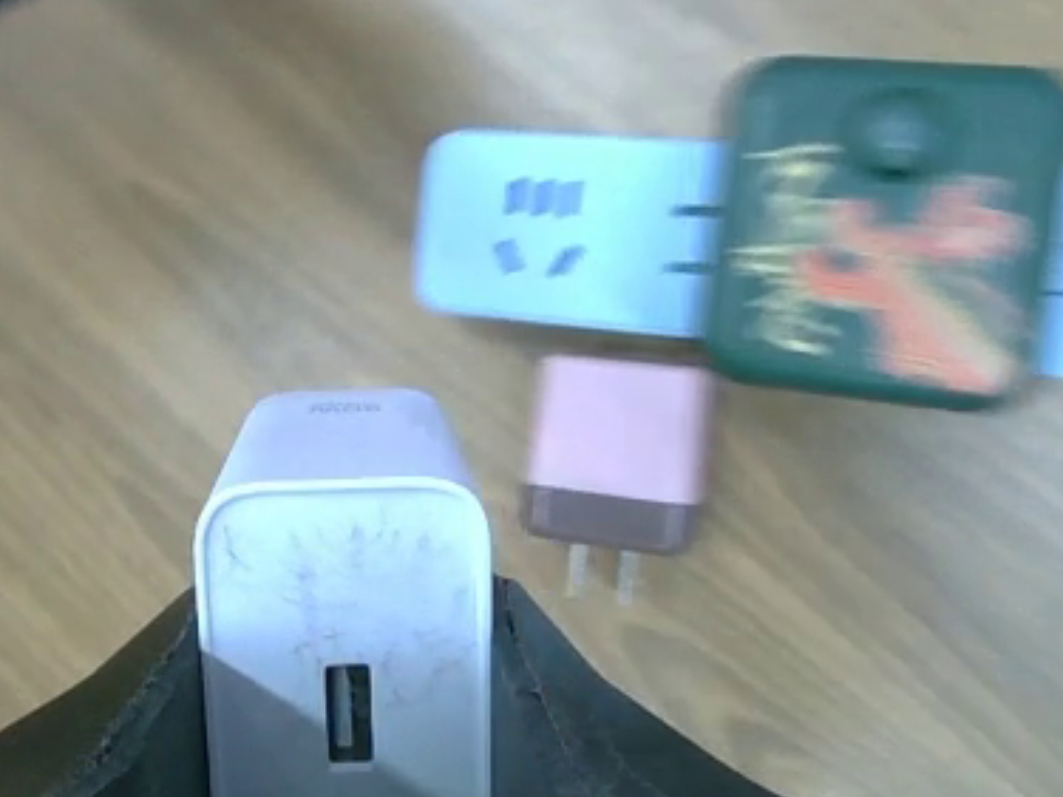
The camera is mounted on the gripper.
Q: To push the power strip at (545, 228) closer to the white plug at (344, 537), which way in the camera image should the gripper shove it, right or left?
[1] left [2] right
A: 1
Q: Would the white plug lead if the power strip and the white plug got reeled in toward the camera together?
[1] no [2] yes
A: 2
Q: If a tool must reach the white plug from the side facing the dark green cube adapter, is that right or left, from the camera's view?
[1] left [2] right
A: 2
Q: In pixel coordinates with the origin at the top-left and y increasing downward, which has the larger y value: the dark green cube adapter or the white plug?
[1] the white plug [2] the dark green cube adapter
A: 1
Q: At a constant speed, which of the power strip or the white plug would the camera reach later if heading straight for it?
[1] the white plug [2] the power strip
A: 2
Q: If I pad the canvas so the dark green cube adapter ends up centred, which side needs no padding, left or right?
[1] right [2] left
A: 2
